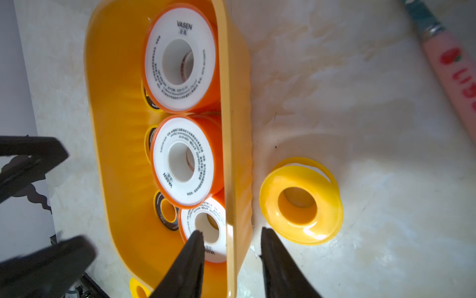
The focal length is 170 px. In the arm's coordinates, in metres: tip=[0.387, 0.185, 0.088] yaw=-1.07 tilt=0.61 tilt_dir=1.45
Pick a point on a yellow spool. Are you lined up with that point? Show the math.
Yellow spool: at (308, 224)
Where the gripper would land if lowered vertically: (262, 204)
Error right in the image ~ 0.034 m
Error up in the image ~ -0.006 m
Image right, in the arm's axes = (cos(yaw), sin(yaw)) = (cos(-1.07), sin(-1.07)) = (0.480, -0.877)
Image up, in the arm's axes = (-sin(yaw), cos(yaw)) = (0.877, 0.480)
Move = error right * image right + error up * image up = 0.034 * (0.480, -0.877) + (-0.006) * (0.877, 0.480) = (0.011, -0.033) m
Goal = tip + move = (0.387, 0.185) + (0.011, -0.033) = (0.398, 0.152) m
Distance to move = sqrt(0.011**2 + (-0.033)**2) = 0.035 m
Lined up (within 0.02 m)? 0.035 >= 0.02, so no
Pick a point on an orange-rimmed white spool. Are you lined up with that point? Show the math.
Orange-rimmed white spool: at (199, 139)
Where the gripper would land if lowered vertically: (262, 204)
Error right in the image ~ -0.042 m
Error up in the image ~ 0.050 m
Image right, in the arm's axes = (cos(yaw), sin(yaw)) = (cos(-1.07), sin(-1.07)) = (0.480, -0.877)
Image up, in the arm's axes = (-sin(yaw), cos(yaw)) = (0.877, 0.480)
Move = error right * image right + error up * image up = -0.042 * (0.480, -0.877) + 0.050 * (0.877, 0.480) = (0.024, 0.061) m
Goal = tip + move = (0.387, 0.185) + (0.024, 0.061) = (0.411, 0.246) m
Distance to move = sqrt(0.024**2 + 0.061**2) = 0.066 m
Lined up (within 0.02 m)? 0.066 >= 0.02, so no
